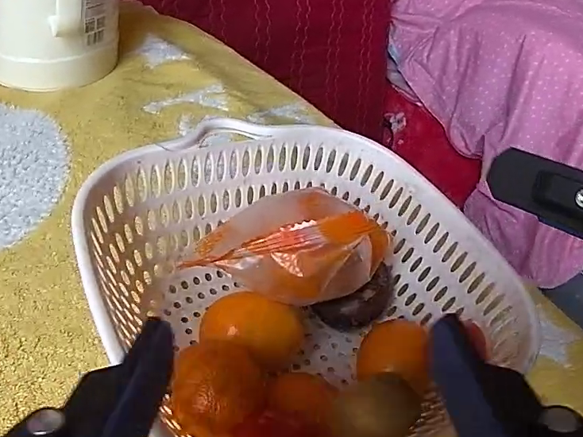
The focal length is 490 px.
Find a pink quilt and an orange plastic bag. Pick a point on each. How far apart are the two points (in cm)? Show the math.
Pink quilt: pixel (515, 44), depth ≈ 102.7 cm
Orange plastic bag: pixel (299, 248), depth ≈ 18.4 cm
Gap in the image plane ≈ 62.8 cm
Depth gap = 102.7 − 18.4 = 84.3 cm
Distance = √(gap in the image plane² + depth gap²) = √(62.8² + 84.3²) = 105.1 cm
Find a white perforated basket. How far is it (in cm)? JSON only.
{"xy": [149, 201], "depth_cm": 21.7}
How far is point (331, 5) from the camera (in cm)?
108.5
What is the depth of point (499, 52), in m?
1.059
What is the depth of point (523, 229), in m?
1.019
